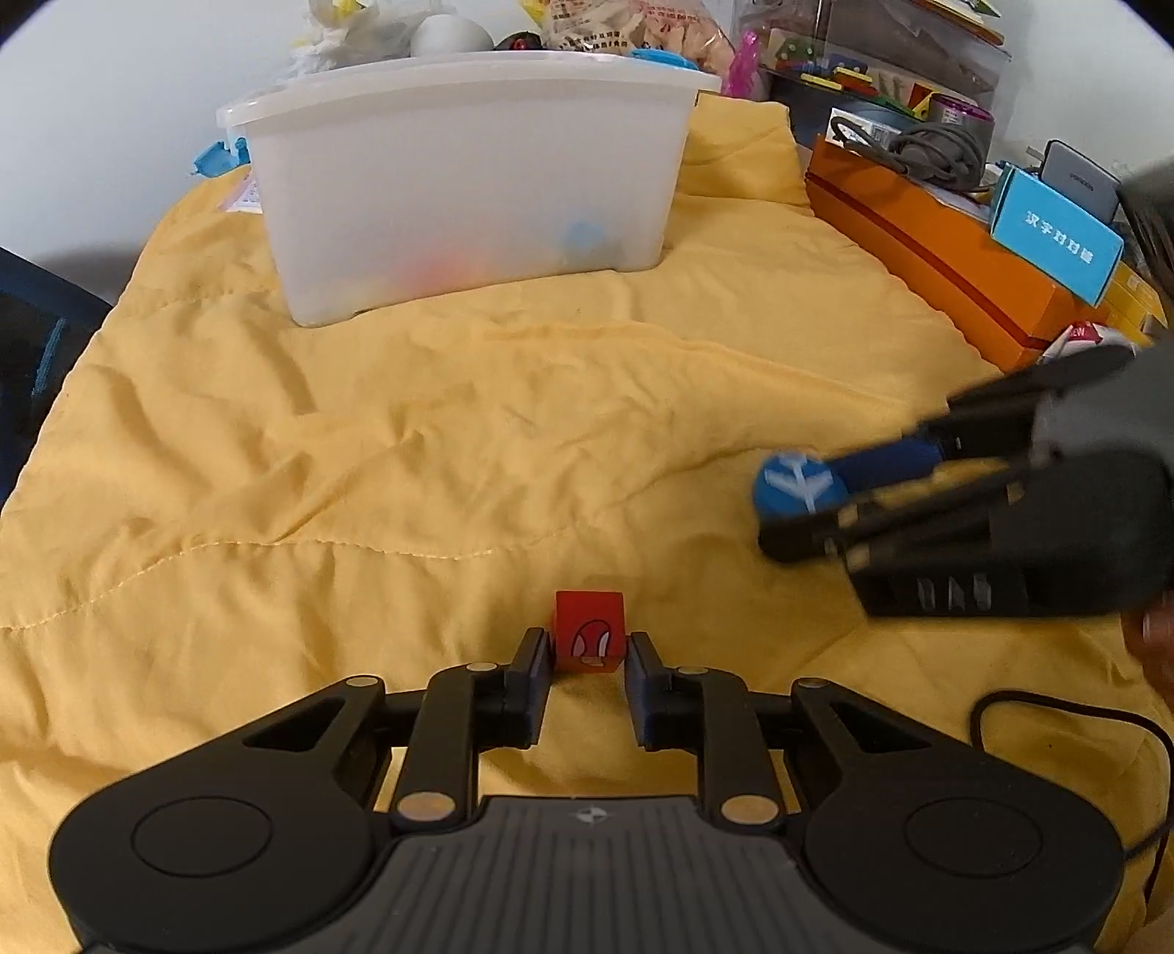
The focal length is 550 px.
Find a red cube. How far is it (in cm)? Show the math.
Location: (589, 633)
Endpoints: (589, 591), (589, 673)
Size in pixels = 673 − 591 = 82 px
Physical size ≈ 2.3 cm
Depth = focal length × physical size ÷ size in pixels = 550 × 2.3 ÷ 82 = 15.4 cm
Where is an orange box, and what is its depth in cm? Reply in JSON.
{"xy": [947, 257], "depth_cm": 32.8}
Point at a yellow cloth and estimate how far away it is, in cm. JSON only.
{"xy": [441, 441], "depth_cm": 21.6}
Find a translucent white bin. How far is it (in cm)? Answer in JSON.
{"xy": [470, 184], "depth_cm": 24.4}
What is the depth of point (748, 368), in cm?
26.9
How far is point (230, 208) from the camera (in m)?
0.330
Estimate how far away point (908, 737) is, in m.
0.072
